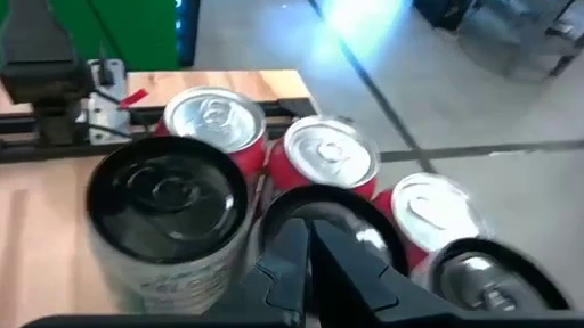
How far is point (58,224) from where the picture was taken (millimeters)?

418 mm.

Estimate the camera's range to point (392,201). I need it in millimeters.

198 mm.

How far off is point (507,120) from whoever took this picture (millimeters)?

2413 mm.

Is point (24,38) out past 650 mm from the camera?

No.

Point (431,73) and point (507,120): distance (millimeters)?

574 mm.

